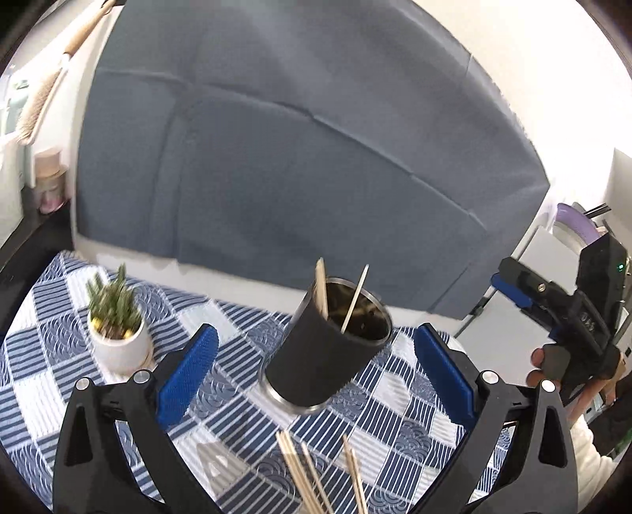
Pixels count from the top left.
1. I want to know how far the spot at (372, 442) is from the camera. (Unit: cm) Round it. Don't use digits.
Twenty-seven centimetres.
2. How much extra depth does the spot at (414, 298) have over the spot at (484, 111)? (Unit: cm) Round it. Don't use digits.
Twenty-seven centimetres.
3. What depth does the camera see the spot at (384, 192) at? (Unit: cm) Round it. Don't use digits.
Forty-one centimetres.
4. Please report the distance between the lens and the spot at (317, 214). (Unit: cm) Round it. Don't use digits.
Forty centimetres.
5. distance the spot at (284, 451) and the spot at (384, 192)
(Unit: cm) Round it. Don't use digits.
Forty-two centimetres.
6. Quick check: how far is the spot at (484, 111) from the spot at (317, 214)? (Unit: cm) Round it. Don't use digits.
Forty-one centimetres.
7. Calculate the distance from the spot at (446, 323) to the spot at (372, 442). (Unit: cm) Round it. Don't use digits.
Sixty-one centimetres.
